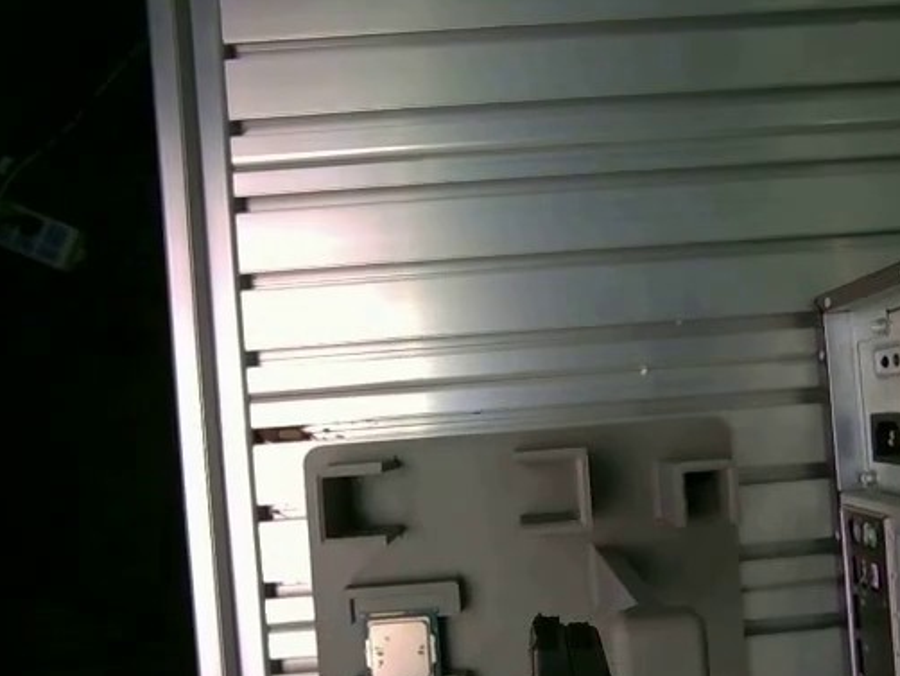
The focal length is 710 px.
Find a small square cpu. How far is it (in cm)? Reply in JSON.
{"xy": [400, 637], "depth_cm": 34.7}
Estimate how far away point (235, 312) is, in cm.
36.5
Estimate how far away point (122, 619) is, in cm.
119.1
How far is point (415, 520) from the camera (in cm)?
36.1
